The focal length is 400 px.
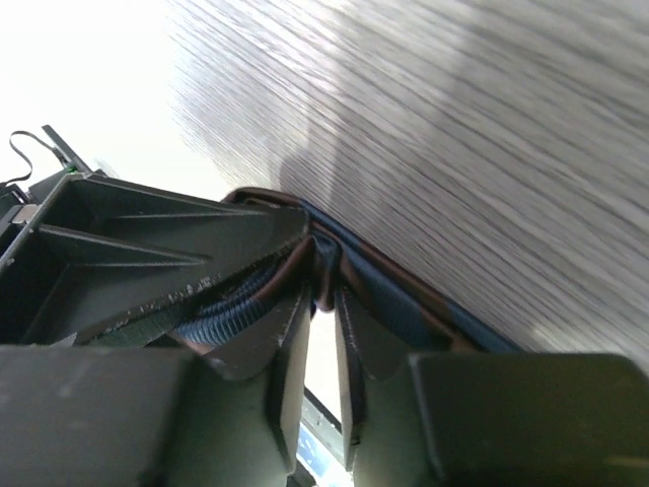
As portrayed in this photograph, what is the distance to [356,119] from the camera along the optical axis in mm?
95

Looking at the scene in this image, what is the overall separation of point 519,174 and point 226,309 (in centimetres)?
9.1

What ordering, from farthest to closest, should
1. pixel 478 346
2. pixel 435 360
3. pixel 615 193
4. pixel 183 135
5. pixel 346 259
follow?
1. pixel 183 135
2. pixel 346 259
3. pixel 478 346
4. pixel 615 193
5. pixel 435 360

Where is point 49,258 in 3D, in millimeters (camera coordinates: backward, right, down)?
(-124, -87, 5)

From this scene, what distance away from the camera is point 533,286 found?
86 mm

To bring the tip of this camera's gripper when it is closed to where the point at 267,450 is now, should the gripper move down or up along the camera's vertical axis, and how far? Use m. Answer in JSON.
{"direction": "down", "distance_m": 0.023}

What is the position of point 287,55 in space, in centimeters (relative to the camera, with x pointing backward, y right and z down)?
(-9.9, -1.0, -4.7)

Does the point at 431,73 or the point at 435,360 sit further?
the point at 431,73

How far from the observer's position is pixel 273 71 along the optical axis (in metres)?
0.107

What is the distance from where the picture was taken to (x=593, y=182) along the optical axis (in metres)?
0.064

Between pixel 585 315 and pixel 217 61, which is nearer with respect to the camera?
pixel 585 315

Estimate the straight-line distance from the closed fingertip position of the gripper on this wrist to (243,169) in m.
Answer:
0.057

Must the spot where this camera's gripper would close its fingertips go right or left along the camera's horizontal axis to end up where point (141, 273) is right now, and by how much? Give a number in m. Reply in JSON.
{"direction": "left", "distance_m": 0.057}

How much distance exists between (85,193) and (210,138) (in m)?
0.052

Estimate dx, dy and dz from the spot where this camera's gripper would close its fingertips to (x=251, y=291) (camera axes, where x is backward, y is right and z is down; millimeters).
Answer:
(22, -21, -2)

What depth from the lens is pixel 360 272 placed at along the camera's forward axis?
127 millimetres

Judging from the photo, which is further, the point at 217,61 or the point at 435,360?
the point at 217,61

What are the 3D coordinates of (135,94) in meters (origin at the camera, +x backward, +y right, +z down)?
(-0.199, -0.096, -0.075)

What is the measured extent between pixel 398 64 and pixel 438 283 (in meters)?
0.060

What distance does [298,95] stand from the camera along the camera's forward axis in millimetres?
106

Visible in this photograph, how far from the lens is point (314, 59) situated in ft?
0.305

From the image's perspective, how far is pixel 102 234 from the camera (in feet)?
0.449

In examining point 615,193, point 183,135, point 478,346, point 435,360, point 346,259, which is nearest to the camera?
point 435,360

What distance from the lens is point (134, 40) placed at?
16.0 centimetres

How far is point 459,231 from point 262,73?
0.069 m

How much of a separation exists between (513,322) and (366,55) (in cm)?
7.2
